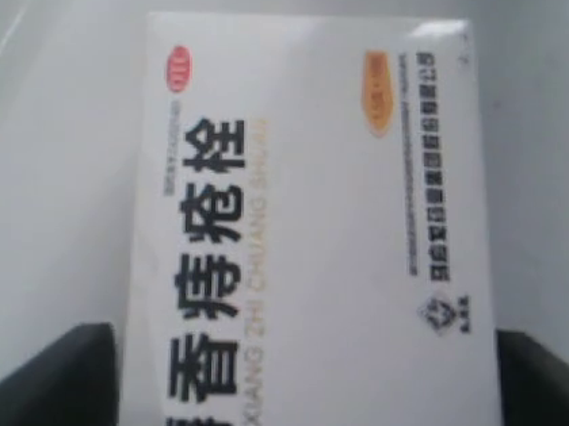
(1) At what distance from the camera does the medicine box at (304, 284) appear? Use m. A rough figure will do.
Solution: Approximately 0.10 m.
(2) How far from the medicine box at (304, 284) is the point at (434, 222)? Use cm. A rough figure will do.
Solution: roughly 2 cm
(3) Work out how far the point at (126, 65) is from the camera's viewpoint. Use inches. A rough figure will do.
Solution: Estimated at 6 in.
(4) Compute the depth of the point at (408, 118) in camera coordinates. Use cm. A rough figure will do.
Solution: I'd say 11 cm.
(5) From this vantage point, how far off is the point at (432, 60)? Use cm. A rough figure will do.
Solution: The point at (432, 60) sits about 11 cm away.
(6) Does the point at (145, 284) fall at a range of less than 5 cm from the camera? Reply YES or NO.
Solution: NO
